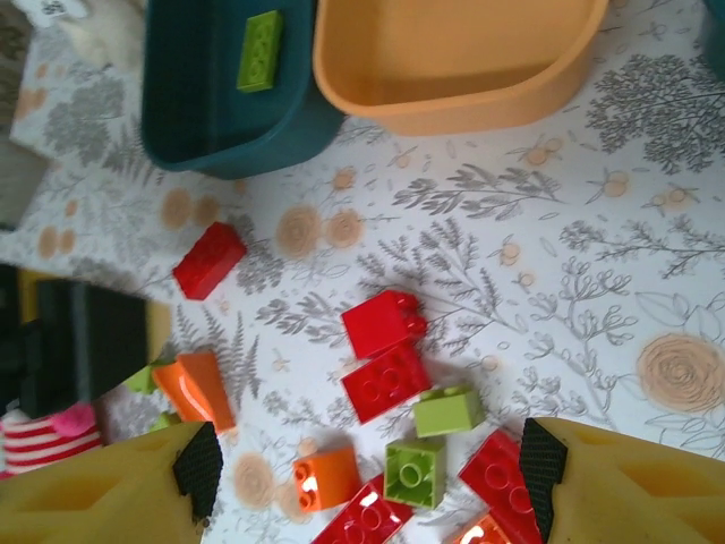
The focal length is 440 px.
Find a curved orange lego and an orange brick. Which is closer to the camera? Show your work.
Curved orange lego: pixel (189, 380), depth ≈ 33.8 cm
Orange brick: pixel (325, 476), depth ≈ 28.1 cm
Comparison: 28.1 < 33.8
Closer to the camera: orange brick
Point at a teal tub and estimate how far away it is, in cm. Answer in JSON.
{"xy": [212, 129], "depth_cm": 39.8}
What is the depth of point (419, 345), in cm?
28.9
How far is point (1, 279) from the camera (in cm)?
24.9
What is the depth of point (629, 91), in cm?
25.1
